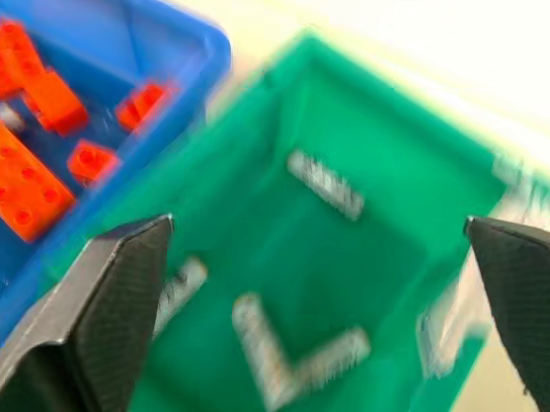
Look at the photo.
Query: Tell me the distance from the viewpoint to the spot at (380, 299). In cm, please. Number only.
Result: 21.6
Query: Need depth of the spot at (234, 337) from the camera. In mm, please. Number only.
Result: 199
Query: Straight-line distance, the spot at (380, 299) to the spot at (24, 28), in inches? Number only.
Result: 10.9
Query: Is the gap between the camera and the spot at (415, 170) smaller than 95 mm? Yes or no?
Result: no
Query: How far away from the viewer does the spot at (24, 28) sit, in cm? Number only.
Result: 24.9
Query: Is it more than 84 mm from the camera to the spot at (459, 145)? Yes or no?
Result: yes
